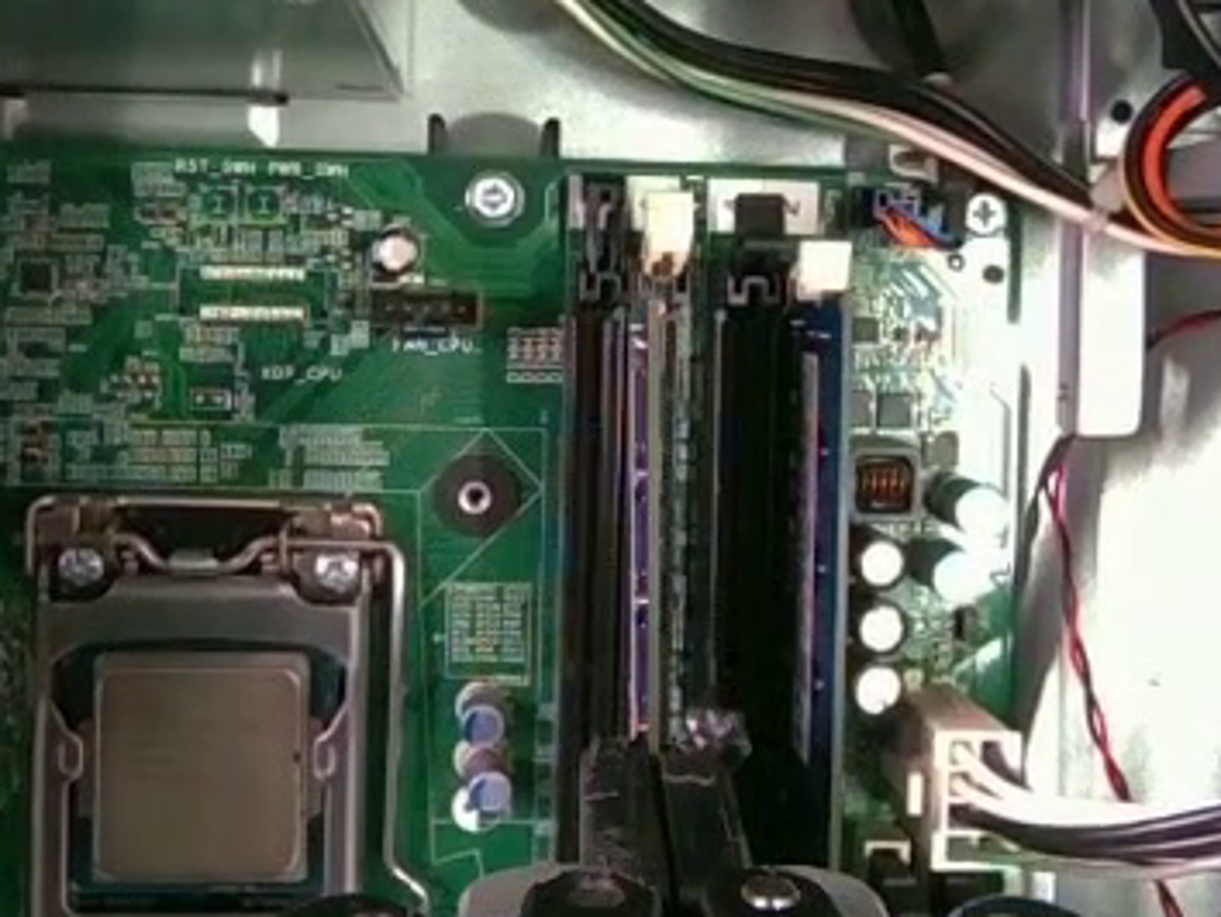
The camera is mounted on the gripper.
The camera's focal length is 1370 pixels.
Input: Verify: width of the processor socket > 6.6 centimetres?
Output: No
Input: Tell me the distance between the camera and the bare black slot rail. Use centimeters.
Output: Looking through the camera, the bare black slot rail is about 18.8 centimetres away.
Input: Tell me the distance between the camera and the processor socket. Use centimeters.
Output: Seen from the camera, the processor socket lies at a depth of 19.1 centimetres.
